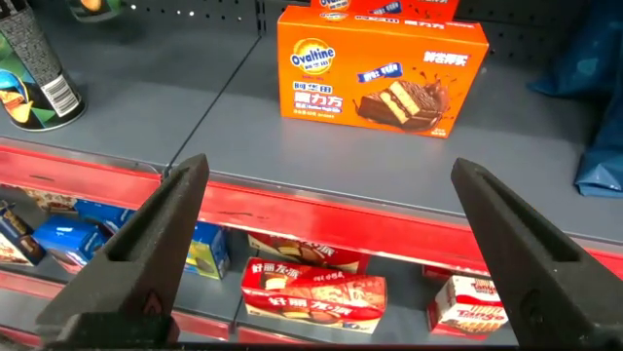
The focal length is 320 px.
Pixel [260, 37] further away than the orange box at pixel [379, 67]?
yes
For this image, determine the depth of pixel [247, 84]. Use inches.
14.2 in
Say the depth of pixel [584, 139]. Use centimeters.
32.5 cm
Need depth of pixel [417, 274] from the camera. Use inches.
25.2 in
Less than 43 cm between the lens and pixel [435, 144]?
yes
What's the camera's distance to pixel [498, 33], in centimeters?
40.3 cm
